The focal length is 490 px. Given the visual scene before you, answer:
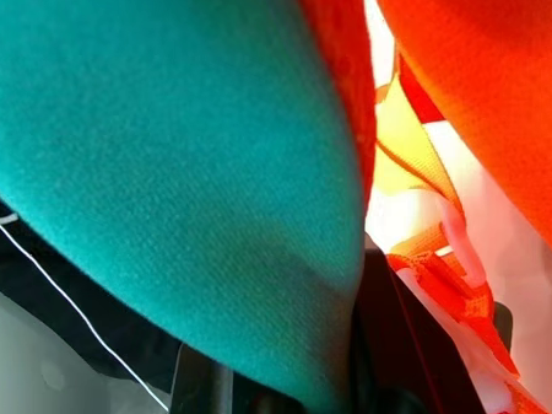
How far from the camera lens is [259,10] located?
0.05 metres

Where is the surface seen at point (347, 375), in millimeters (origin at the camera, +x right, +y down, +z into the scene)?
(9, 22, 64)

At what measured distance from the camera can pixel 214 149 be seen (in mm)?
51

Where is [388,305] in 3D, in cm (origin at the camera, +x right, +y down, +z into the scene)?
(1.5, 1.3, 6.8)

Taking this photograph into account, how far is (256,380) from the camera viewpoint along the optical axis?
6.0 centimetres

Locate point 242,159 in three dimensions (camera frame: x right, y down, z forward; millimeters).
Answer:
(-4, -5, 52)

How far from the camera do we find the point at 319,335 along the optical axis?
0.194 ft

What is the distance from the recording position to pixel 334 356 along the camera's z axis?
6.1 cm

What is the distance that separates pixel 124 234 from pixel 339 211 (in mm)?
24

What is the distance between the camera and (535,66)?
0.263ft

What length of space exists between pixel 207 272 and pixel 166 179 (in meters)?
0.01

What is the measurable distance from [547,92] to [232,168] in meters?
0.06

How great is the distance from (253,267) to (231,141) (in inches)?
0.56

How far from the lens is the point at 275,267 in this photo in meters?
0.06

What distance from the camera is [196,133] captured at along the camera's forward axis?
5.0 cm

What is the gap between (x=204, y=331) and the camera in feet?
0.18
